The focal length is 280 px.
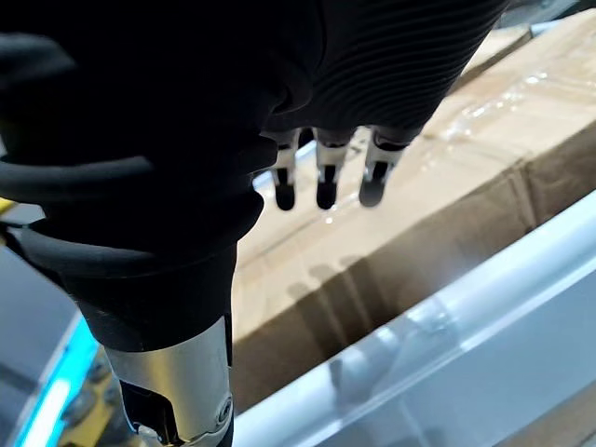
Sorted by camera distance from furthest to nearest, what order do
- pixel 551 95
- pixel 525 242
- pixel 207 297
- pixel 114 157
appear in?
1. pixel 551 95
2. pixel 525 242
3. pixel 207 297
4. pixel 114 157

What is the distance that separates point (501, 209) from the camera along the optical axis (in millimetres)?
218

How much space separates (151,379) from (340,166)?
0.383 ft

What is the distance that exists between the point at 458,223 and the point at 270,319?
0.525ft

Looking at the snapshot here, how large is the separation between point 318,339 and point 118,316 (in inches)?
7.07

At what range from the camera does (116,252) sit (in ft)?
0.176

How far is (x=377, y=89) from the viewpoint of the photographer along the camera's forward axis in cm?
7.5

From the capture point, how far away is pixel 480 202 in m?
0.213

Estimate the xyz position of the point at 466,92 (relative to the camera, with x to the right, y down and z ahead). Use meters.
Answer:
(0.205, -0.170, 0.333)

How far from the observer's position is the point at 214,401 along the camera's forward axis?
3.71 inches

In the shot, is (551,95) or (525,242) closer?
(525,242)

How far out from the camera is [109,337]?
7.0 cm

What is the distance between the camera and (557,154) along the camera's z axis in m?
0.212

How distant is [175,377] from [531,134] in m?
0.296

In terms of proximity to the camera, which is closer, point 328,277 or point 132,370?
point 132,370

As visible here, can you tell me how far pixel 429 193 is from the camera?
8.91 inches

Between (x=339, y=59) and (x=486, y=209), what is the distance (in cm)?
20.6

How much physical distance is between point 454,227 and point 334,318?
4.51 inches

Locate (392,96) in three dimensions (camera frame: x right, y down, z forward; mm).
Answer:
(28, -39, 78)

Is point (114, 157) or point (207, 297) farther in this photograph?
point (207, 297)

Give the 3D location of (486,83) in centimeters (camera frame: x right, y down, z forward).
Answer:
(22.5, -17.8, 32.7)

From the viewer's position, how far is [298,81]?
5.9cm

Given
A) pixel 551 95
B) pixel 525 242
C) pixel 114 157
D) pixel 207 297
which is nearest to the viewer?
pixel 114 157
